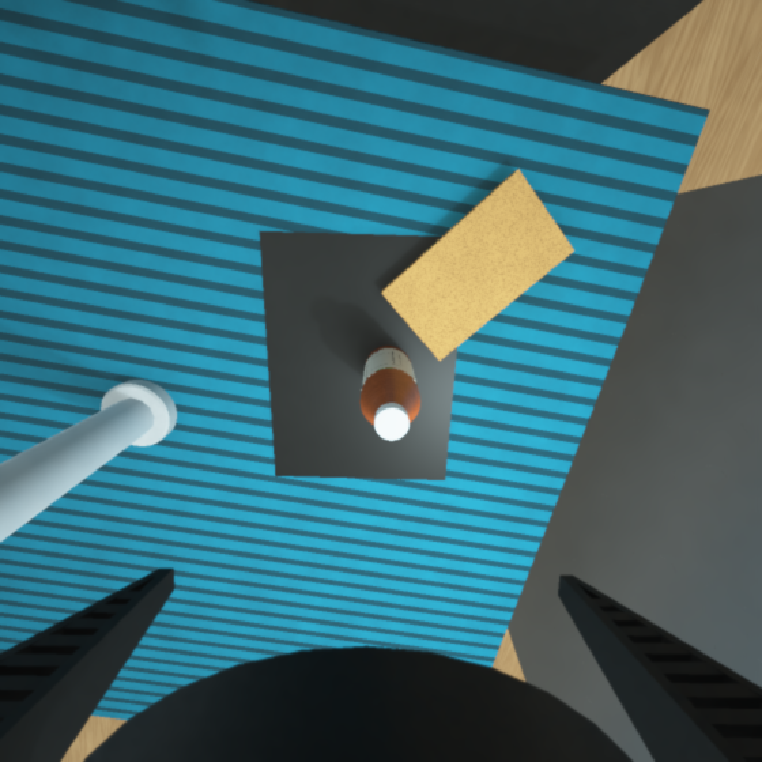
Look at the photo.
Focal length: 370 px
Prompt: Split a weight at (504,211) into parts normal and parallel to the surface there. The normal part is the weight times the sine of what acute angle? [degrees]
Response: about 90°

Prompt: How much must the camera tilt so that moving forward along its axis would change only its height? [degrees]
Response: about 18°

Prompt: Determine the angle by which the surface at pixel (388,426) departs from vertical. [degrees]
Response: about 90°

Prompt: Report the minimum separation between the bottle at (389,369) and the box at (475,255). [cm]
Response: about 2.8 cm

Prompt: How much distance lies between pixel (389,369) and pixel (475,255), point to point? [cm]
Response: about 17.4 cm

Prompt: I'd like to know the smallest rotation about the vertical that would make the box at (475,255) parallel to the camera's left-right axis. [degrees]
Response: about 41°

